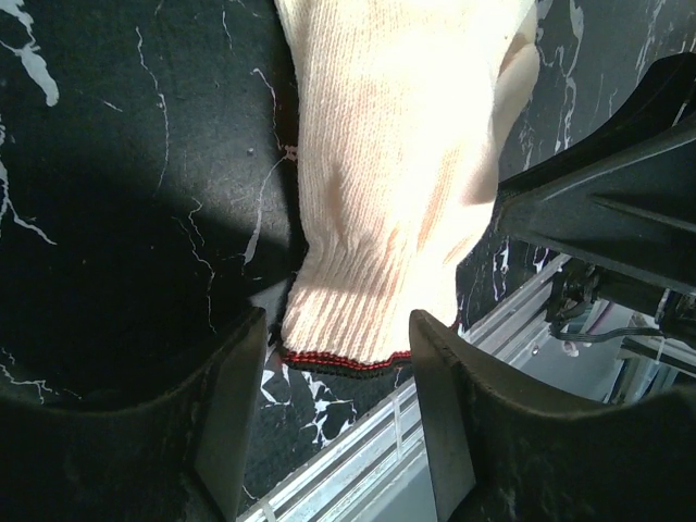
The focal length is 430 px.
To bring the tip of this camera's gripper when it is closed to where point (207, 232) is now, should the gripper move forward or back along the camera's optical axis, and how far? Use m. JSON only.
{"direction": "back", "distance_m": 0.022}

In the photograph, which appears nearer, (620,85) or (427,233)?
(427,233)

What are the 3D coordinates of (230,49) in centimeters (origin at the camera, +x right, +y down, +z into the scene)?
(-2.9, -5.8, 11.3)

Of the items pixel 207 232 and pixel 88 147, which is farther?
pixel 207 232

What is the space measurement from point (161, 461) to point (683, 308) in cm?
43.5

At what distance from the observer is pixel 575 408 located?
0.062 meters

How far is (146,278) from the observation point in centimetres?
12.0

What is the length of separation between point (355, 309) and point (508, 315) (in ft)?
0.668

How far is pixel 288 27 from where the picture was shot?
11.8 centimetres

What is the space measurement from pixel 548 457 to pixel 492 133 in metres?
0.154

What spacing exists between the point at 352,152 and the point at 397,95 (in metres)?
0.022

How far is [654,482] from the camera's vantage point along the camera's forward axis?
3.7 cm

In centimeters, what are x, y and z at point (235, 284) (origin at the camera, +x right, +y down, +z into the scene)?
(-3.5, 0.6, 14.2)

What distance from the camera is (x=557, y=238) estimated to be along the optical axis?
168 millimetres

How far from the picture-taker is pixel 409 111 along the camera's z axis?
0.133 meters

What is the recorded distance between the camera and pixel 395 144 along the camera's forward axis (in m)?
0.134

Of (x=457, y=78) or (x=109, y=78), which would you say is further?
(x=457, y=78)

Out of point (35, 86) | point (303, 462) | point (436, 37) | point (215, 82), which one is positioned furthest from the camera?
point (303, 462)

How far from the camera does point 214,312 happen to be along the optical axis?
0.140 m

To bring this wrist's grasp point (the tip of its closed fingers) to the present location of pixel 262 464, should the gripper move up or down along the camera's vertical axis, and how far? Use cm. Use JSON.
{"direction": "down", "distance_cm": 6.8}

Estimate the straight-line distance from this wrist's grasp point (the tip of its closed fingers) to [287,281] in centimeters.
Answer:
2.3

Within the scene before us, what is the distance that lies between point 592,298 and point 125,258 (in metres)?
0.436

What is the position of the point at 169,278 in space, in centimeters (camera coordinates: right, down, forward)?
(-5.0, 0.4, 12.5)

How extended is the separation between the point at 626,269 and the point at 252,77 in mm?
157

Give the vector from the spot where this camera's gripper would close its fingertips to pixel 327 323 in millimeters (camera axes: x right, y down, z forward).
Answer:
(-4, 3, 10)

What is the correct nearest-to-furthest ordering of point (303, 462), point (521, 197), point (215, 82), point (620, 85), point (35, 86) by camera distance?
point (35, 86), point (215, 82), point (521, 197), point (303, 462), point (620, 85)

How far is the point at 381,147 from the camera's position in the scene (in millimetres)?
132
